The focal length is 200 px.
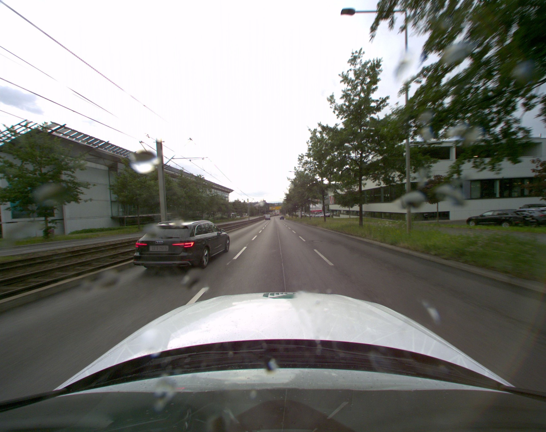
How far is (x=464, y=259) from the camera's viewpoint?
5717 millimetres

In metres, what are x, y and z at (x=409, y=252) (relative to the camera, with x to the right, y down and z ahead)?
(4.96, 1.39, 7.63)

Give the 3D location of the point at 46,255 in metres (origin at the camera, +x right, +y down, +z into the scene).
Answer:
(-11.76, 2.06, 10.45)

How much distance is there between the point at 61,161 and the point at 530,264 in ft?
106

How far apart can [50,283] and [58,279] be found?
0.70 feet

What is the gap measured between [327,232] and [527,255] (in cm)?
1239

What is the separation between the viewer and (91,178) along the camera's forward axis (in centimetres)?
4292

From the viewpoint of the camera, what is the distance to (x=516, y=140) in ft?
21.6

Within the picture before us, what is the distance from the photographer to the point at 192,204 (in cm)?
5047

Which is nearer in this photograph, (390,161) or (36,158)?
(390,161)

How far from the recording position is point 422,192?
1887cm

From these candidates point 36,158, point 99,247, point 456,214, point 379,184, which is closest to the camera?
point 99,247

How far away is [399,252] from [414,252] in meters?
0.65

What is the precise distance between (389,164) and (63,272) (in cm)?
1600

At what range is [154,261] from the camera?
4.37 m

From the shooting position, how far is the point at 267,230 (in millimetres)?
22226

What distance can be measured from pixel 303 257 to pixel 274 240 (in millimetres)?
4996

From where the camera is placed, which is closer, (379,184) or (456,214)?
(379,184)

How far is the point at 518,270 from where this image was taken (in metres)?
4.34

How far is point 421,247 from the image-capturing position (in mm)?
7479

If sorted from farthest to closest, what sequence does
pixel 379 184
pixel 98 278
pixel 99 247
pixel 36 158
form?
pixel 36 158 → pixel 379 184 → pixel 99 247 → pixel 98 278

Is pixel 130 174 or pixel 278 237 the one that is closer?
pixel 278 237

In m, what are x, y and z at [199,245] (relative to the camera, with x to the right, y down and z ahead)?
(-2.18, 0.85, 5.77)
